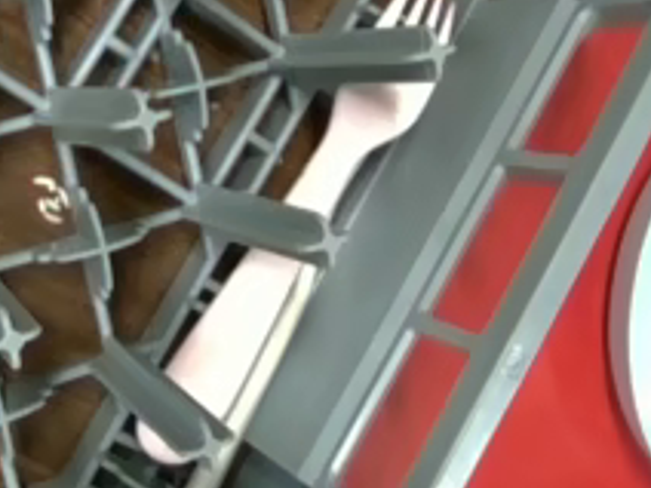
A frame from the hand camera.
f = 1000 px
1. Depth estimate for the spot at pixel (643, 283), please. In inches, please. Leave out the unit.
15.3
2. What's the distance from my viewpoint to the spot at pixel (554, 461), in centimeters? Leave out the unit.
39.3
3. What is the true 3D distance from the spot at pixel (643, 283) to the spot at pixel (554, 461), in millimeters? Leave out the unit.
74
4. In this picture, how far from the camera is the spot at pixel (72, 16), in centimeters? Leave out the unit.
27.7
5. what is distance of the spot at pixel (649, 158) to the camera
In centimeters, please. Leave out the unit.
39.5
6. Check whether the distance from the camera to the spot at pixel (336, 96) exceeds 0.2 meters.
Yes
